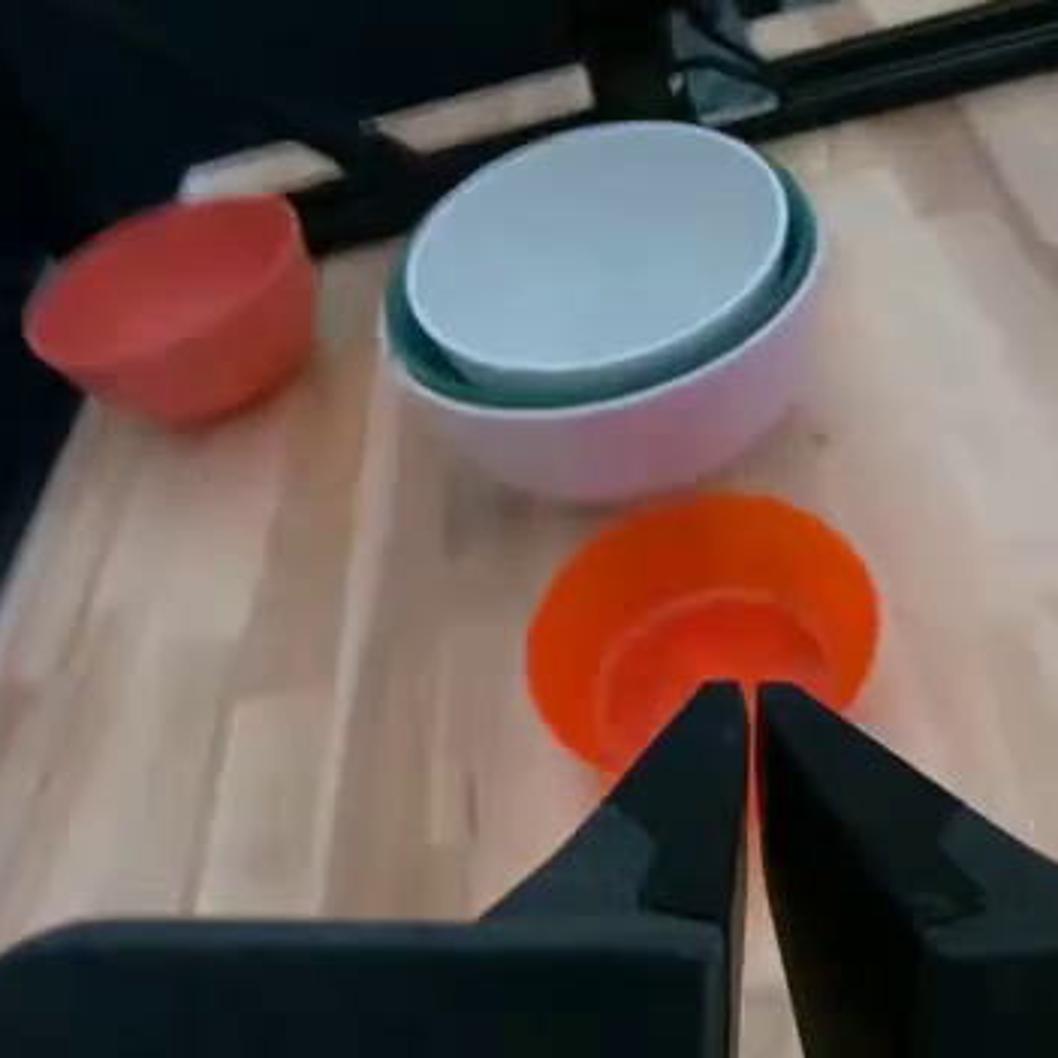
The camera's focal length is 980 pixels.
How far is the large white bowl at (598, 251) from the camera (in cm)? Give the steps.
Real span ≈ 14.8 cm
Edge pixels: (408, 256), (779, 256)
Span in the image = 779 − 408 = 371 px
Depth = focal length × real span / span in the image = 980 × 14.8 / 371 = 39.1 cm
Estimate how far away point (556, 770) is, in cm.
35.0
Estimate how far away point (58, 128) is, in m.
0.575
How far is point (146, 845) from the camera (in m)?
0.365
